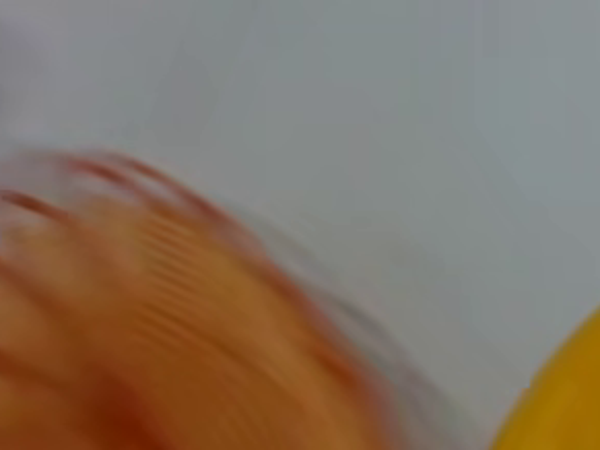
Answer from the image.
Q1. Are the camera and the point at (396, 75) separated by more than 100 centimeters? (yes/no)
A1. No

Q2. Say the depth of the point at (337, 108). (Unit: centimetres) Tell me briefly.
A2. Approximately 39.5 centimeters.

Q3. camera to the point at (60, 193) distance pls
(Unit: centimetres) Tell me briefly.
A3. Depth: 40.7 centimeters.

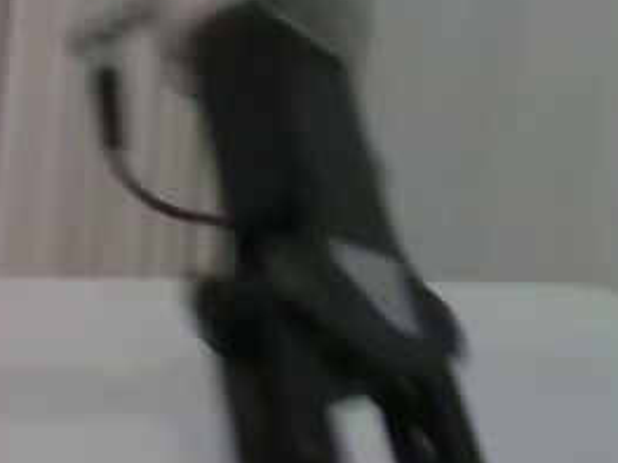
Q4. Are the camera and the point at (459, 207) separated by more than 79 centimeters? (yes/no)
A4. Yes

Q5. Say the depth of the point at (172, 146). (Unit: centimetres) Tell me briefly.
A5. Approximately 189.2 centimeters.

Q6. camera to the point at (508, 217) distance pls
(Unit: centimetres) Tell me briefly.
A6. Depth: 142.8 centimeters.

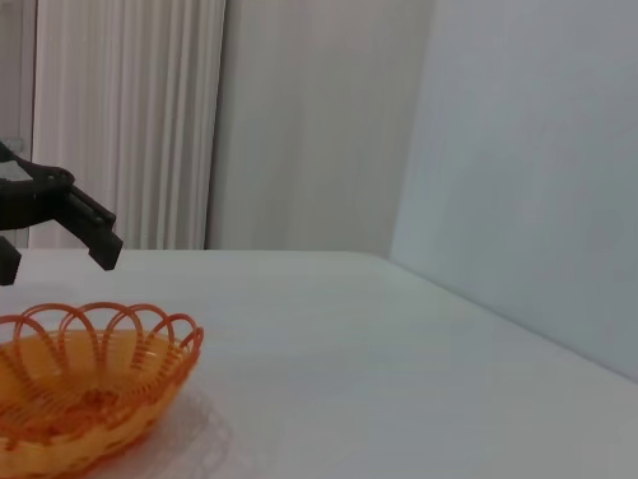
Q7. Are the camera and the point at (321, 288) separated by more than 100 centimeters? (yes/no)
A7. No

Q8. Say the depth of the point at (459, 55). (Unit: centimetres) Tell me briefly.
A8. Approximately 81.6 centimeters.

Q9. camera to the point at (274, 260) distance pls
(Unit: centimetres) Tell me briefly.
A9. Depth: 84.5 centimeters.

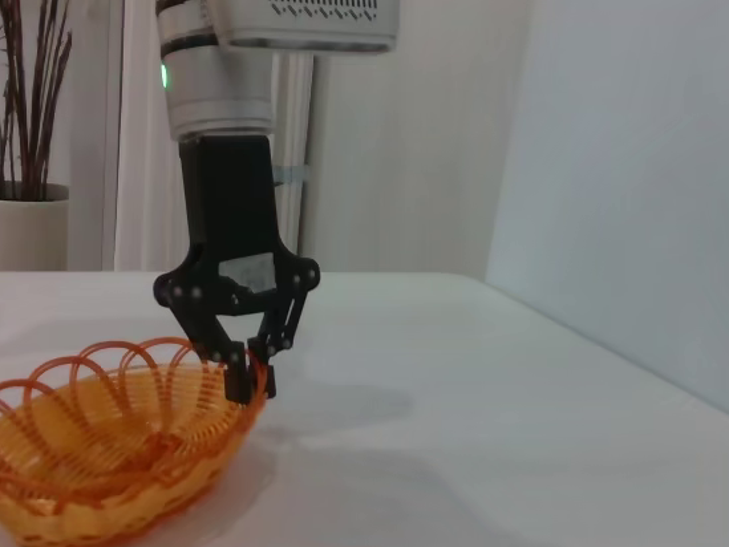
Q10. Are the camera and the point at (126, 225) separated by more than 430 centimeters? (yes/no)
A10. No

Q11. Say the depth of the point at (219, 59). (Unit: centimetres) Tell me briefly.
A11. Approximately 36.4 centimeters.

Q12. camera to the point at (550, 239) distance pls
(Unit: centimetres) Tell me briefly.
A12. Depth: 79.5 centimeters.

